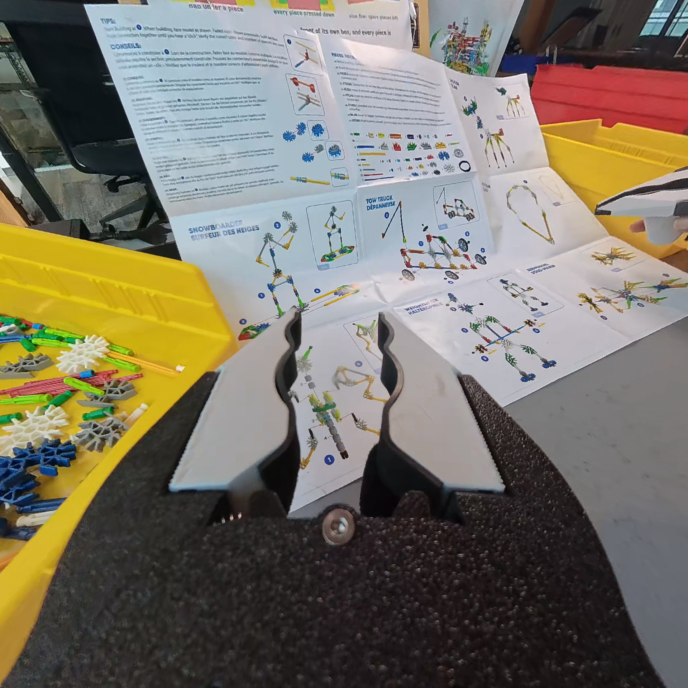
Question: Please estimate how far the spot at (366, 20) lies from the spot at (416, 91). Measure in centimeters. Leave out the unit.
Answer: 8.4

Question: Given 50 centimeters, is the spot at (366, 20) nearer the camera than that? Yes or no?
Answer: yes

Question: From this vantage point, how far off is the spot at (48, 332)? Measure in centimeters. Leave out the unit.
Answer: 26.4

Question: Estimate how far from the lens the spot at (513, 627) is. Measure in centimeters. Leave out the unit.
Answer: 4.1

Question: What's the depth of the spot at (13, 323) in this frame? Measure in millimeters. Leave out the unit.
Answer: 270

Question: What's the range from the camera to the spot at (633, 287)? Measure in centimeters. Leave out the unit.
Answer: 34.8

